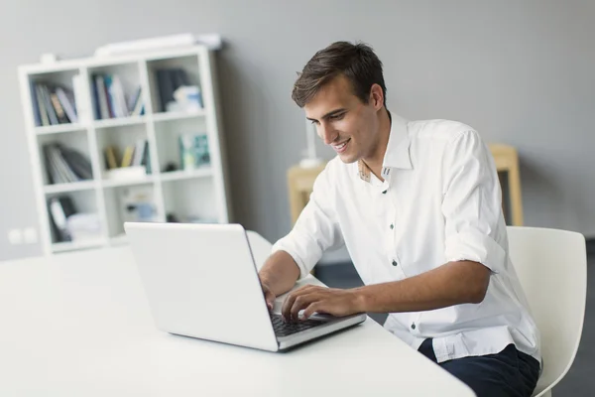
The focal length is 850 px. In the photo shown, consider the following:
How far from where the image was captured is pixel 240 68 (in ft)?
17.1

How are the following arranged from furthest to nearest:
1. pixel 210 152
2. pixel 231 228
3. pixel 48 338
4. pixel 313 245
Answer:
pixel 210 152 → pixel 313 245 → pixel 48 338 → pixel 231 228

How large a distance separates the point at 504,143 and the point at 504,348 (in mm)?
3695

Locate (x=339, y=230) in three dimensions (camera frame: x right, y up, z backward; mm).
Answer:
(108, -83, -2188)

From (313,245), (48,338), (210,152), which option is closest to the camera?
(48,338)

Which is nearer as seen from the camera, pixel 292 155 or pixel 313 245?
pixel 313 245

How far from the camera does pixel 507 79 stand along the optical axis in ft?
17.4

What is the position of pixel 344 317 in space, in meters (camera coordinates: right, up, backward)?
(0.09, -0.22, -1.57)

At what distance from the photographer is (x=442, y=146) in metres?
1.92

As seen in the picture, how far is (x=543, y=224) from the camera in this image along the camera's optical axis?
5.42m

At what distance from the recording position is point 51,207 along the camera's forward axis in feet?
16.7

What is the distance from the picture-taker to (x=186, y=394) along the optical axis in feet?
4.33

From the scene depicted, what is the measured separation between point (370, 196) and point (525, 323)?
0.46 meters

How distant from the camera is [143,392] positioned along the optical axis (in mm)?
1354

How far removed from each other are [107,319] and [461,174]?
2.73 feet

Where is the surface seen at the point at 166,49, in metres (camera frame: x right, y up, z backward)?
(-0.76, 0.87, -4.96)

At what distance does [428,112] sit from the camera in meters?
5.27

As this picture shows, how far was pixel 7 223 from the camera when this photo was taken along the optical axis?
5324 mm

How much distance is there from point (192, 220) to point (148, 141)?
56cm

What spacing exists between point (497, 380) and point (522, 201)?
3880mm

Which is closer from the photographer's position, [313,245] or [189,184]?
[313,245]

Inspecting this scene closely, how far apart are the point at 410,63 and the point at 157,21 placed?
1.56 metres

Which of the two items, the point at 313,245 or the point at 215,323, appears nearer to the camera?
the point at 215,323
